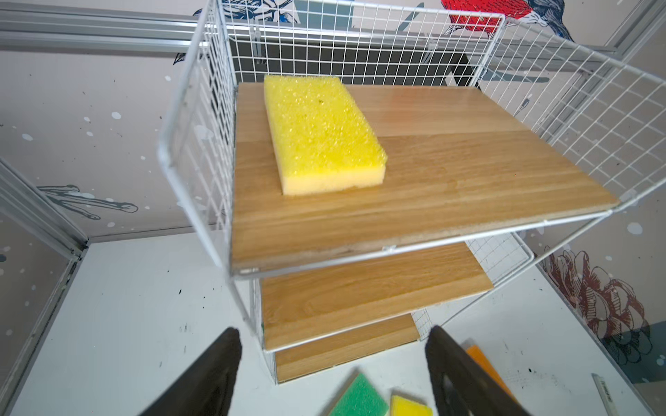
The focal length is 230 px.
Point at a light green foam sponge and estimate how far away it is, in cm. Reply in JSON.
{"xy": [361, 402], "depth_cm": 40.3}
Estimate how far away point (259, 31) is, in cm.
32.4
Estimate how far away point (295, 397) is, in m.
0.413
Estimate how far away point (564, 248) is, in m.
0.628
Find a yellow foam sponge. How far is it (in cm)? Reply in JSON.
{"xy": [329, 152], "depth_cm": 14.7}
